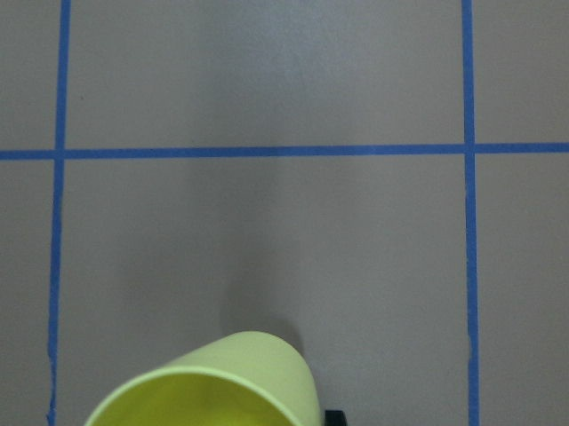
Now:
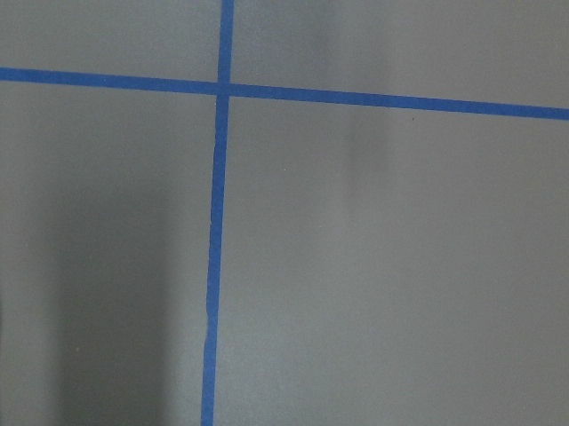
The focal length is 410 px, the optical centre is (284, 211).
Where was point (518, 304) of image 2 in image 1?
out of view
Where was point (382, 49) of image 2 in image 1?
out of view
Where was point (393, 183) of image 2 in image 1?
out of view
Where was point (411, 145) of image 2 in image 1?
out of view
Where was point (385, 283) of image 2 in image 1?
out of view
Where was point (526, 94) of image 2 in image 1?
out of view
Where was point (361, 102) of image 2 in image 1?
out of view
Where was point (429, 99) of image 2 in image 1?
out of view
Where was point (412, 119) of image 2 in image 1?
out of view
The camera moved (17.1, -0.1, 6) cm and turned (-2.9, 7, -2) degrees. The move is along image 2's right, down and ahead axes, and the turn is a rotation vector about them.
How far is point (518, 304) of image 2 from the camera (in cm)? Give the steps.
Match in image 1: out of view, so can't triangulate
Estimated depth ≈ 35.8 cm
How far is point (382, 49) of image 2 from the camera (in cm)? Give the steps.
Match in image 1: out of view, so can't triangulate
Estimated depth ≈ 34.4 cm
